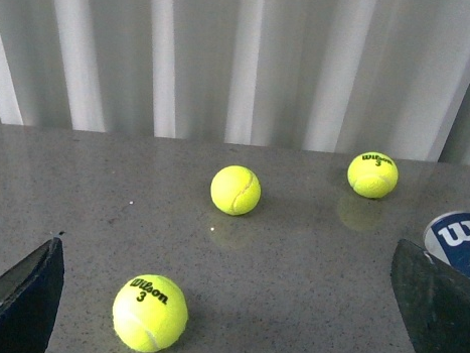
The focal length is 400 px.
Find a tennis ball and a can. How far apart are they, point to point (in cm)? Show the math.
Tennis ball: pixel (149, 309), depth ≈ 34.8 cm
Can: pixel (455, 235), depth ≈ 35.2 cm
Difference across the image ≈ 27.7 cm
Depth difference = 35.2 − 34.8 = 0.4 cm
Straight-line distance = √(difference across the image² + depth difference²) = √(27.7² + 0.4²) = 27.7 cm
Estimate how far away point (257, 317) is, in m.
0.412
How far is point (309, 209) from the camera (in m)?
0.574
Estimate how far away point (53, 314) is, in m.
0.095
